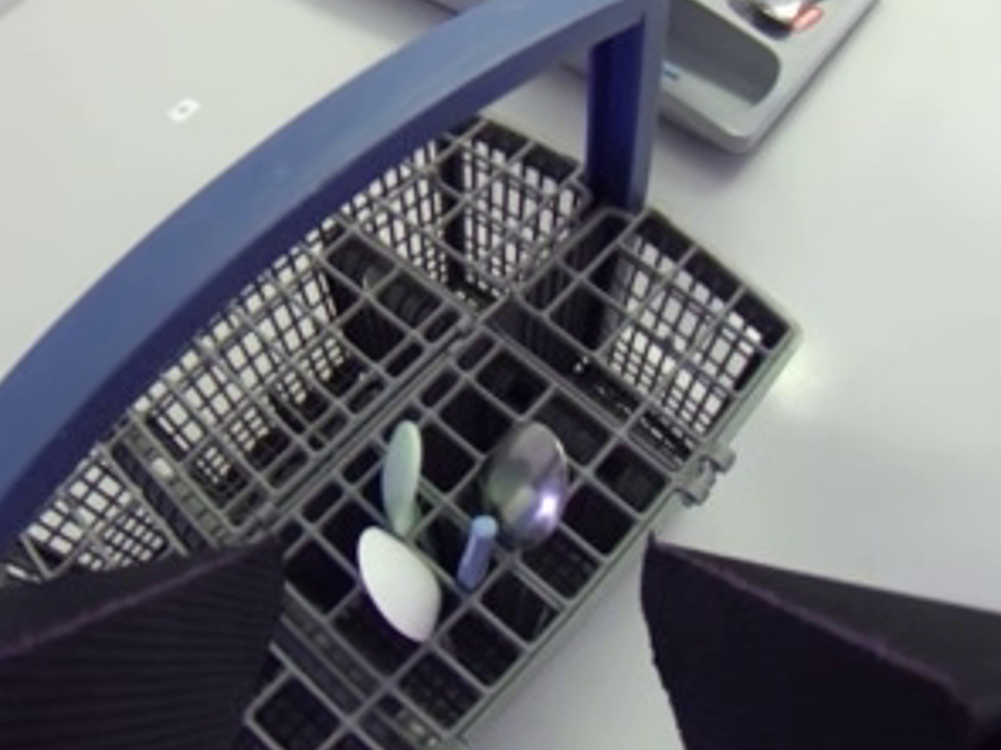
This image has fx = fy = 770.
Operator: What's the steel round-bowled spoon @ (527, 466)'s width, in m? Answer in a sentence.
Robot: The estimated width of the steel round-bowled spoon @ (527, 466) is 0.02 meters.
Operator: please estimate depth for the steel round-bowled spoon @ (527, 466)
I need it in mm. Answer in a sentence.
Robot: The distance from the camera to the steel round-bowled spoon @ (527, 466) is 175 millimeters.
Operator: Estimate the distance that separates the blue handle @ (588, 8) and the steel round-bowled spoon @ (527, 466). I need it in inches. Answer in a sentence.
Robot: The actual distance between the blue handle @ (588, 8) and the steel round-bowled spoon @ (527, 466) is close to 4 inches.
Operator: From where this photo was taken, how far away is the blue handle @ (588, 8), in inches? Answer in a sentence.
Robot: The blue handle @ (588, 8) lies at roughly 6 inches from the camera.
